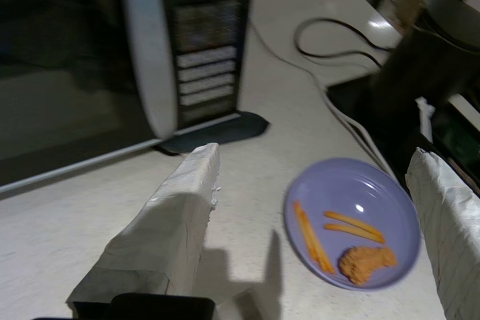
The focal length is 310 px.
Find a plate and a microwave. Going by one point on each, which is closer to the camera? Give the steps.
Plate: at (342, 185), depth ≈ 45.6 cm
Microwave: at (110, 73), depth ≈ 28.5 cm
Depths: 28.5 < 45.6
Answer: microwave
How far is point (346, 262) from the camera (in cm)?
38.2
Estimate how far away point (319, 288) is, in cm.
37.7
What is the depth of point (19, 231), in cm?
33.8
